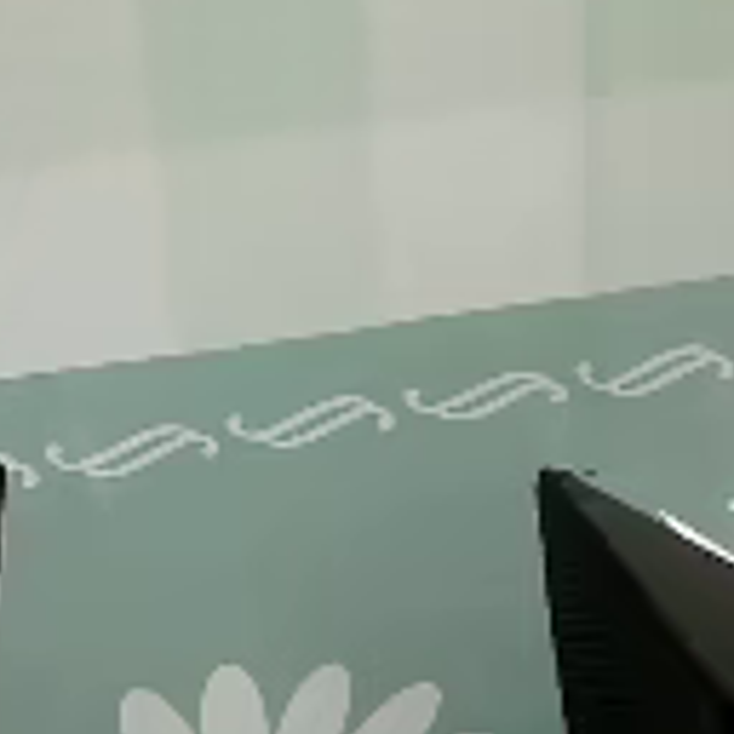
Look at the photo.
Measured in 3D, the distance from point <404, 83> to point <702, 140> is 5.8 cm.
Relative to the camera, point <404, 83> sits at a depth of 24.6 cm.
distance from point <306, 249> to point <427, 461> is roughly 5.2 cm
